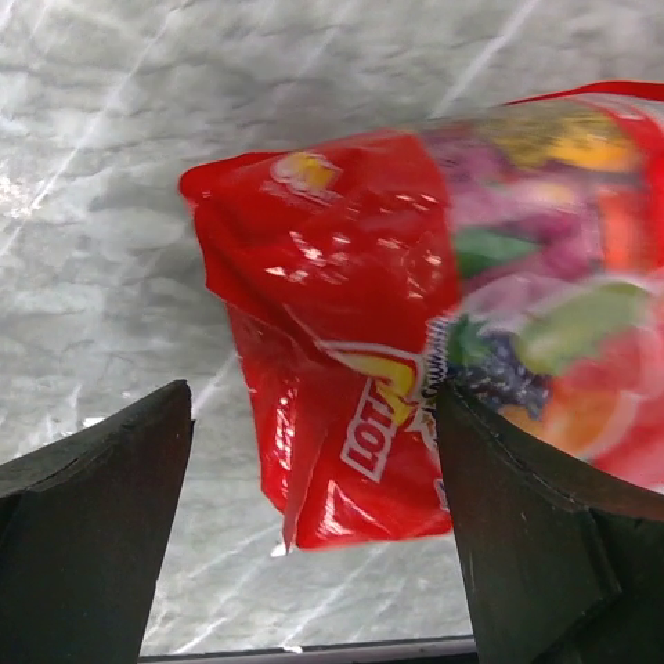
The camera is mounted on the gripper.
Input: Compared with the jaws, is the red bag at 549,255 on the left or the right?
Output: Pretty sure it's right.
Input: Looking down the gripper's axis, how far ahead of the tips is the red bag at 549,255 (centimetres)?
Output: Approximately 1.1 cm.
